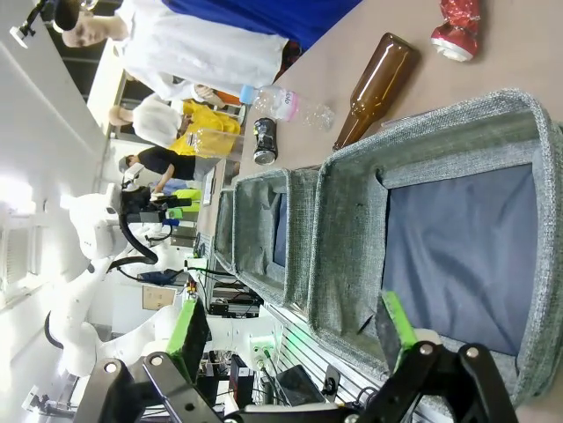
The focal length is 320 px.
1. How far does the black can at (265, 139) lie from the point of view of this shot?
82.7 centimetres
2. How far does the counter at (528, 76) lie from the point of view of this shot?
20.8 centimetres
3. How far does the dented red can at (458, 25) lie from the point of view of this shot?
25.0 centimetres
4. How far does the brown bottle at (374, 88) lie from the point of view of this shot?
38.0 centimetres
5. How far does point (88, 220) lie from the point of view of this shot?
71.5 centimetres
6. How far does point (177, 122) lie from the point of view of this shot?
237.8 centimetres
